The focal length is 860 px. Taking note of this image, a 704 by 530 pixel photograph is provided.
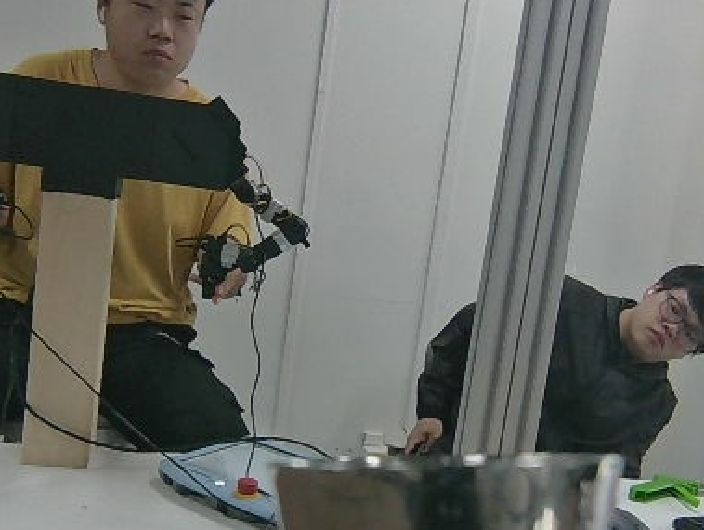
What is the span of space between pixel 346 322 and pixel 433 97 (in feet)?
2.433

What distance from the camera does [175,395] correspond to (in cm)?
151.2

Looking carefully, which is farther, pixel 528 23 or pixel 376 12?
pixel 376 12

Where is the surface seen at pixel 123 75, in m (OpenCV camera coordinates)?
(-0.384, -0.319, 1.480)

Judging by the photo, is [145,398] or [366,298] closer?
[145,398]

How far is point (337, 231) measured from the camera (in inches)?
104.24

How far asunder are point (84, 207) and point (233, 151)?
222 millimetres

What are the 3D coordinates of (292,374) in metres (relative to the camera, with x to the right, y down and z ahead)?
(-0.184, 0.341, 2.673)

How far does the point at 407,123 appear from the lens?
8.711 ft

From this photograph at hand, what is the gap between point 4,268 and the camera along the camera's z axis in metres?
1.624

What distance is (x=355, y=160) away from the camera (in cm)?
263.3

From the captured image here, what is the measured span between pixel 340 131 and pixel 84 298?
1.482 m

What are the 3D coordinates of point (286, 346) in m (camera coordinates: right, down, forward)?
(-0.200, 0.252, 2.655)

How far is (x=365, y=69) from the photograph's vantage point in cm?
260.4

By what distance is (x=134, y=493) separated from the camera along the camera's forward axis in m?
1.195

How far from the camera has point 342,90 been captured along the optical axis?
2594mm

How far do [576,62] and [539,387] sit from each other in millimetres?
261

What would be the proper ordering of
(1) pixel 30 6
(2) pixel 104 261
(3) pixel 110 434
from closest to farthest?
(2) pixel 104 261 < (3) pixel 110 434 < (1) pixel 30 6

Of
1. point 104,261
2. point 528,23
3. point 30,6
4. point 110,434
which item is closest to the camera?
point 528,23

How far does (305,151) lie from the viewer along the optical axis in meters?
2.593

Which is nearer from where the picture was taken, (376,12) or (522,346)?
(522,346)

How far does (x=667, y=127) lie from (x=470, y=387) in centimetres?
241.3

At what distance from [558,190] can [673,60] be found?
93.33 inches
